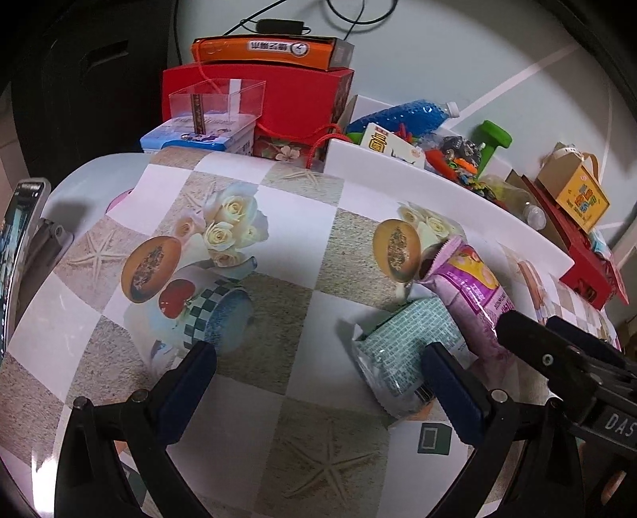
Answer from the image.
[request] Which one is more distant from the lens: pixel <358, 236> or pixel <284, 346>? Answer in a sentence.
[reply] As for pixel <358, 236> and pixel <284, 346>, the farther away is pixel <358, 236>.
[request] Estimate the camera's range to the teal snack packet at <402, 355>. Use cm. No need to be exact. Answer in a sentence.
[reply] In this image, the depth of the teal snack packet at <402, 355> is roughly 11 centimeters.
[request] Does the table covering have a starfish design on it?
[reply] Yes, it does.
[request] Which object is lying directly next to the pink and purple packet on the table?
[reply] A teal and clear plastic packet is lying next to it.
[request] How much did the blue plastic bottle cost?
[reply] The price of the bottle cannot be determined from the photo.
